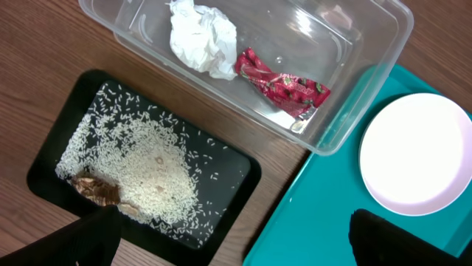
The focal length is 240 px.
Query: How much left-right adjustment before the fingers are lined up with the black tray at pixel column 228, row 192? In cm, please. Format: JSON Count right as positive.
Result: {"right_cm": -1.2}
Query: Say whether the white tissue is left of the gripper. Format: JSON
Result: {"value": true}
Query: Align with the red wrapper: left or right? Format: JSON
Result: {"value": "right"}
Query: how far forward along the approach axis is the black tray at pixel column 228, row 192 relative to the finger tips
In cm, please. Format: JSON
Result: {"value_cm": 21.8}
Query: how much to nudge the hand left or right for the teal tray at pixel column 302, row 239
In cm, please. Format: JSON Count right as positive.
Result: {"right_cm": 10.4}
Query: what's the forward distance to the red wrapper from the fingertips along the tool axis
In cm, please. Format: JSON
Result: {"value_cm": 22.8}
